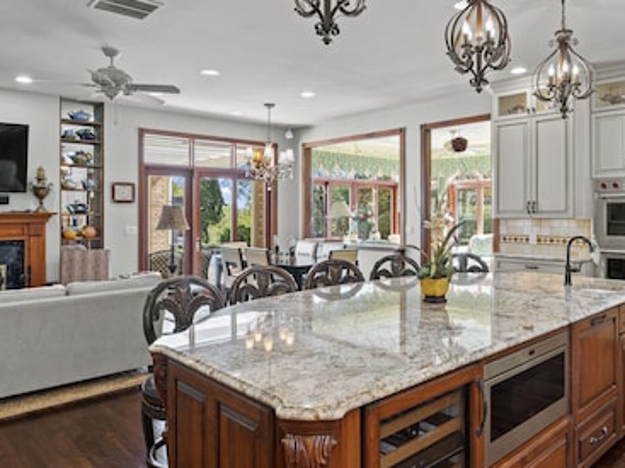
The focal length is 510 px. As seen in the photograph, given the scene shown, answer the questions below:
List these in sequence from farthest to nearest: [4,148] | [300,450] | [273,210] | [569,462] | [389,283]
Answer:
[273,210]
[4,148]
[389,283]
[569,462]
[300,450]

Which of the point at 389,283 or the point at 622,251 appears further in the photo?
the point at 622,251

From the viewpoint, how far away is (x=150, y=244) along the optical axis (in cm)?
763

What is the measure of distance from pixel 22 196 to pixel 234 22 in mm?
4073

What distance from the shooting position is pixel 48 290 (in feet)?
12.6

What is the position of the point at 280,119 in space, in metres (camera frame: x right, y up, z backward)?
(-0.49, 1.82, -8.08)

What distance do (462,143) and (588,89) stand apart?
4344 mm

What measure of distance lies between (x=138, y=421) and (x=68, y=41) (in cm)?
316

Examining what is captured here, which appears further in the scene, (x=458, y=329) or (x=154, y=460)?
(x=154, y=460)

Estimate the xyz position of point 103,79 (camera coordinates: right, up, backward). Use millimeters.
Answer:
(-1686, 1264, -4207)

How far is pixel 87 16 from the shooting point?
3.81 m

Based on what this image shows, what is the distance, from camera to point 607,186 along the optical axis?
15.8 feet

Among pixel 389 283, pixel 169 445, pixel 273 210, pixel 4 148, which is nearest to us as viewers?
pixel 169 445

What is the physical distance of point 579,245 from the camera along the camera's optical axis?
4.99 metres

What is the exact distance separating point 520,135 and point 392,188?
5446 millimetres

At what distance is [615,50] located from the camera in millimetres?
4306

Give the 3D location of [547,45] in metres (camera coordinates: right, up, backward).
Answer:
(2.05, 1.65, -4.24)

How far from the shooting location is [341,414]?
1241 millimetres

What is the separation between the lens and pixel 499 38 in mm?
2291

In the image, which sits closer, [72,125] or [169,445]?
[169,445]

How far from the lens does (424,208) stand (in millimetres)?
6763

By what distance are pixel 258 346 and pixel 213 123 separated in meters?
6.75

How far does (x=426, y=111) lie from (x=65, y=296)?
4.91 metres
